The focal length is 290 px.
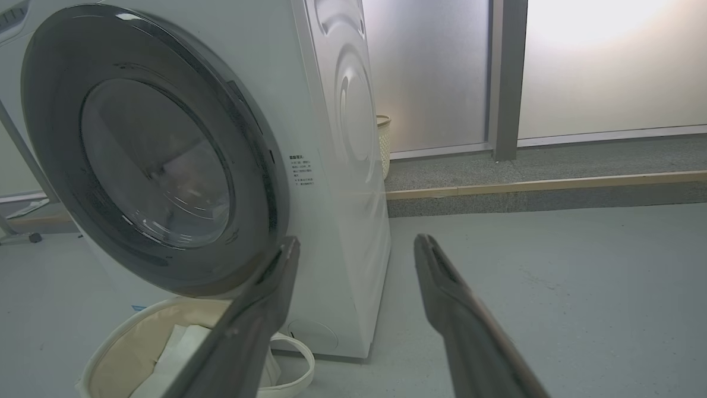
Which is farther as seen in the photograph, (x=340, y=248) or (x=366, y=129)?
(x=366, y=129)

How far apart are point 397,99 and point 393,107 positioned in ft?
0.12

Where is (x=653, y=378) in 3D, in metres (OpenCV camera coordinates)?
(0.564, 0.337, 0.501)

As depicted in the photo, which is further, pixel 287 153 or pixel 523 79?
pixel 523 79

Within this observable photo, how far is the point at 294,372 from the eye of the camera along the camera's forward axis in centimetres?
64.8

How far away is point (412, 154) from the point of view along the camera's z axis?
1.37 meters

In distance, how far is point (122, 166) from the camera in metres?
0.56

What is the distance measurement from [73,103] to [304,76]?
16.68 inches

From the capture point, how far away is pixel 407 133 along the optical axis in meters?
1.35

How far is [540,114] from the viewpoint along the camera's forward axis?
1.22 metres

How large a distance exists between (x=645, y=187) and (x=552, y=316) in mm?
680

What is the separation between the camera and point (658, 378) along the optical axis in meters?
0.50

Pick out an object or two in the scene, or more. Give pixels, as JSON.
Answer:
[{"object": "pale wicker bin", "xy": [384, 144]}]

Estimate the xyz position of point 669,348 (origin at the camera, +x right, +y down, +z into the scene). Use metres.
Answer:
(0.644, 0.304, 0.545)

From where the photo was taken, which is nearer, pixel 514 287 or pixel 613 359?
pixel 613 359

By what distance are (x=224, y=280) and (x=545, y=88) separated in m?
1.34

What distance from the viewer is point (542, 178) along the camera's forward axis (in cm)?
104.0

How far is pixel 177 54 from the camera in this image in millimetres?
373
